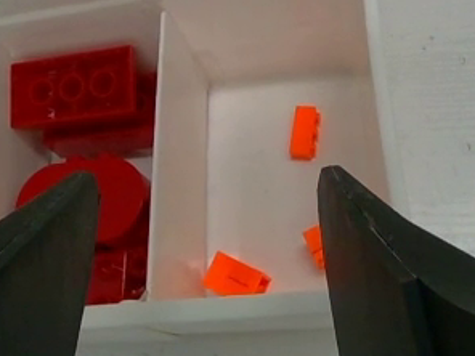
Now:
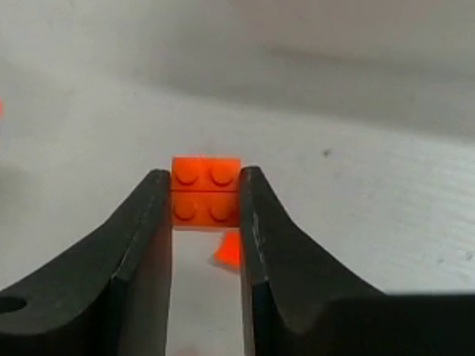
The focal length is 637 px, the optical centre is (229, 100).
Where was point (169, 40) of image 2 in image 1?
out of view
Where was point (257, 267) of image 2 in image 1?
on the gripper
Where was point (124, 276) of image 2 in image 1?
on the gripper
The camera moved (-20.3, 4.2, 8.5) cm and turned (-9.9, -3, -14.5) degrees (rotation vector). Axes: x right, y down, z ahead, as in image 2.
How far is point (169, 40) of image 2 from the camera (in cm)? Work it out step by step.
Same point in image 1: out of view, so can't triangulate
Estimated depth ≈ 26.7 cm
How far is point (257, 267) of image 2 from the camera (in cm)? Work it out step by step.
Same point in image 1: it moves with the camera, so can't triangulate
Estimated depth ≈ 8.8 cm
